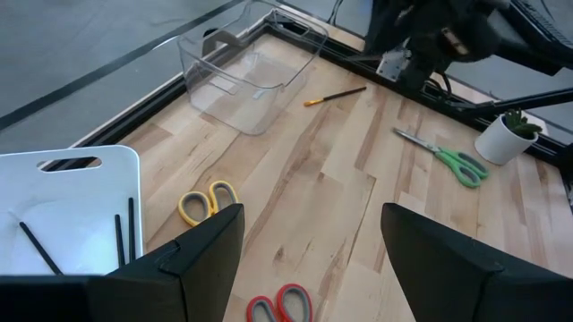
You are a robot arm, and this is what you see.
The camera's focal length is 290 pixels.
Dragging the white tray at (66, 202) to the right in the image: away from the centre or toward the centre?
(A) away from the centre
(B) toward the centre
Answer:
B
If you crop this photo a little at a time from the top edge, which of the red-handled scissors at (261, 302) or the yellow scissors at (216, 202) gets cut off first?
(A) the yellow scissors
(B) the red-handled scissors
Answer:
A
